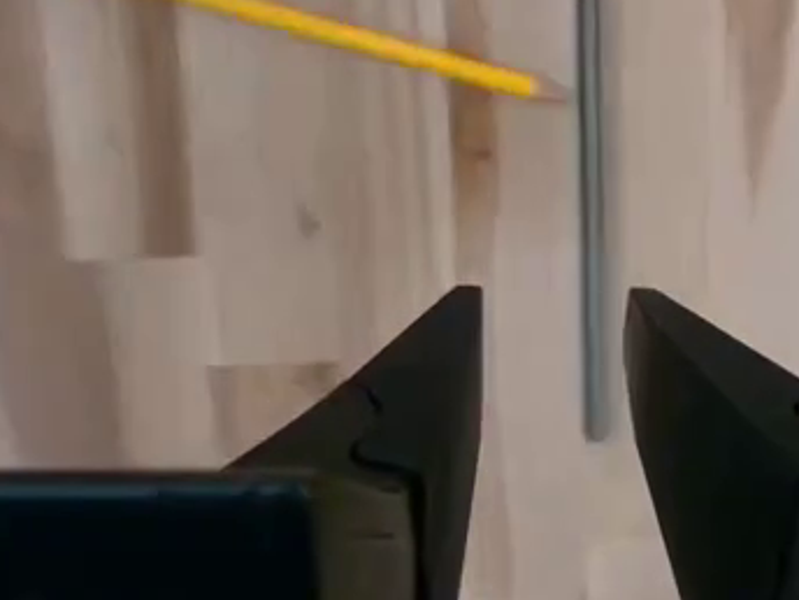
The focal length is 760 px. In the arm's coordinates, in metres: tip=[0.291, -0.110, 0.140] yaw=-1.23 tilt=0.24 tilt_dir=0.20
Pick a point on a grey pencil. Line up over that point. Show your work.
Grey pencil: pixel (588, 189)
Spot straight below the gripper: (512, 200)
Gap right in the image ≈ 0.027 m
Gap up in the image ≈ 0.003 m
Image right, in the arm's axes = (cos(yaw), sin(yaw)) = (cos(-1.23), sin(-1.23)) = (0.334, -0.942)
Image up, in the arm's axes = (-sin(yaw), cos(yaw)) = (0.942, 0.334)
Move = gap right * image right + gap up * image up = 0.027 * (0.334, -0.942) + 0.003 * (0.942, 0.334) = (0.012, -0.024) m
New position = tip + move = (0.291, -0.110) + (0.012, -0.024) = (0.303, -0.134) m
Distance to move = sqrt(0.012^2 + (-0.024)^2) = 0.027 m
Lined up already (within 0.02 m)? 0.027 >= 0.02, so no
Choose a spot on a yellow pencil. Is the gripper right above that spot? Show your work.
Yellow pencil: pixel (307, 22)
Spot straight below the gripper: (512, 200)
Gap right in the image ≈ -0.068 m
Gap up in the image ≈ 0.060 m
Image right, in the arm's axes = (cos(yaw), sin(yaw)) = (cos(-1.23), sin(-1.23)) = (0.334, -0.942)
Image up, in the arm's axes = (-sin(yaw), cos(yaw)) = (0.942, 0.334)
Move = gap right * image right + gap up * image up = -0.068 * (0.334, -0.942) + 0.060 * (0.942, 0.334) = (0.034, 0.084) m
New position = tip + move = (0.291, -0.110) + (0.034, 0.084) = (0.325, -0.026) m
Distance to move = sqrt(0.034^2 + 0.084^2) = 0.091 m
Lined up (within 0.02 m)? 0.091 >= 0.02, so no
